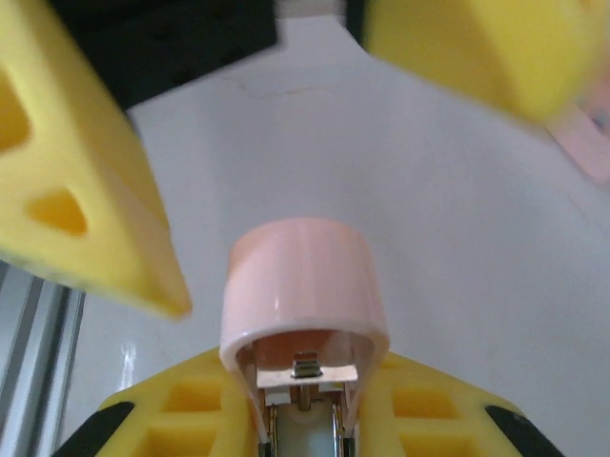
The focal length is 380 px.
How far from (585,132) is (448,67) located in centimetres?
37.0

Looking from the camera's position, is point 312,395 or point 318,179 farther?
point 318,179

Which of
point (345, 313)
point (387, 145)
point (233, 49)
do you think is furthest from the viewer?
point (387, 145)

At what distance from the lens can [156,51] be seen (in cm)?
9.9

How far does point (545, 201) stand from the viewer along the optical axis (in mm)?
328

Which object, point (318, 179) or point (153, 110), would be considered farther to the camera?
point (153, 110)

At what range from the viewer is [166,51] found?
3.94 inches

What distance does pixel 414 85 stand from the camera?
0.45m

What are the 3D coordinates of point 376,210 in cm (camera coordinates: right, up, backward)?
(6.3, 1.5, -32.2)

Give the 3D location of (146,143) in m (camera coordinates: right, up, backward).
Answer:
(-0.161, 0.088, -0.384)

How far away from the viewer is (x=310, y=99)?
0.43m

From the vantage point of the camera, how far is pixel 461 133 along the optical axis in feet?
1.27

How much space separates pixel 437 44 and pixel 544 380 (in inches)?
9.67

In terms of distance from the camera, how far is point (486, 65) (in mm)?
61

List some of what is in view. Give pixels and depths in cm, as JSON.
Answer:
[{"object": "small pale-pink plastic stapler", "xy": [303, 286], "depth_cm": 5.7}]

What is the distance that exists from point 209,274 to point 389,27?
0.23 m

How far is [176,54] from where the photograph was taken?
10.2 centimetres

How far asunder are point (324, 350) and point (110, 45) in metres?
0.09
